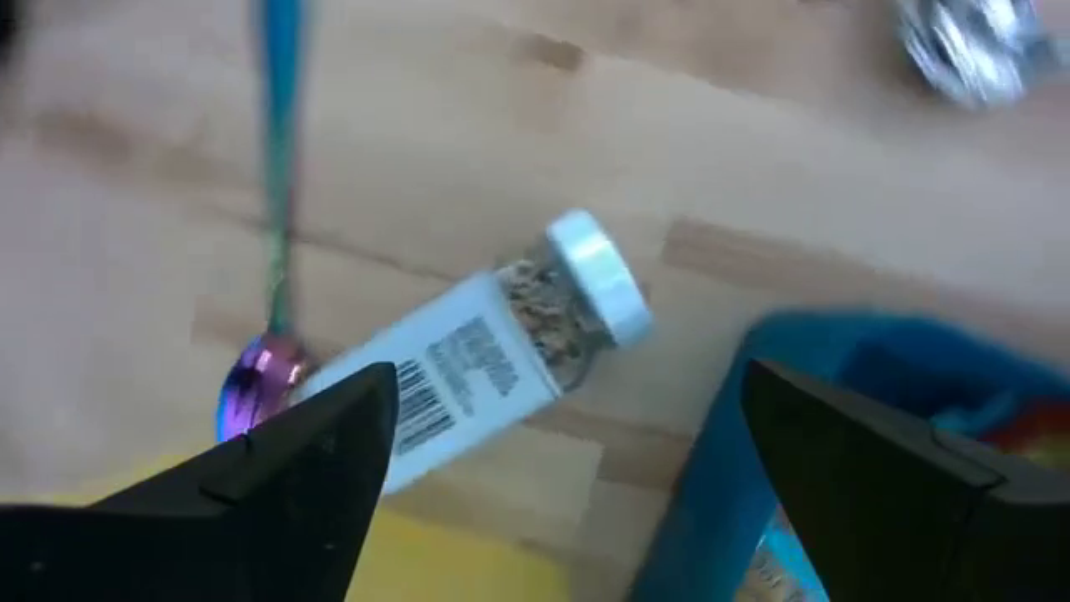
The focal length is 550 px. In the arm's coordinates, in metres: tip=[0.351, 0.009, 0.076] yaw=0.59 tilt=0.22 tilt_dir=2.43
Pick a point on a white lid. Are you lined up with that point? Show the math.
White lid: pixel (589, 253)
Where the gripper would land: (579, 341)
Error right in the image ≈ 0.002 m
Error up in the image ≈ 0.024 m
Image right, in the arm's axes = (cos(yaw), sin(yaw)) = (cos(0.59), sin(0.59)) = (0.831, 0.556)
Image up, in the arm's axes = (-sin(yaw), cos(yaw)) = (-0.556, 0.831)
Move = error right × image right + error up × image up = 0.002 × (0.831, 0.556) + 0.024 × (-0.556, 0.831) = (-0.012, 0.021) m
Goal = tip + move = (0.351, 0.009) + (-0.012, 0.021) = (0.339, 0.030) m
Length of the move = √((-0.012)² + 0.021²) = 0.024 m
Lined up (within 0.02 m)? 0.024 ≥ 0.02, so no
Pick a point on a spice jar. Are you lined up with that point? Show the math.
Spice jar: pixel (499, 345)
Where the gripper would land: (579, 341)
Error right in the image ≈ -0.023 m
Error up in the image ≈ 0.000 m
Image right, in the arm's axes = (cos(yaw), sin(yaw)) = (cos(0.59), sin(0.59)) = (0.831, 0.556)
Image up, in the arm's axes = (-sin(yaw), cos(yaw)) = (-0.556, 0.831)
Move = error right × image right + error up × image up = -0.023 × (0.831, 0.556) + 0.000 × (-0.556, 0.831) = (-0.019, -0.013) m
Goal = tip + move = (0.351, 0.009) + (-0.019, -0.013) = (0.332, -0.004) m
Length of the move = √((-0.019)² + (-0.013)²) = 0.023 m
Lined up (within 0.02 m)? 0.023 ≥ 0.02, so no
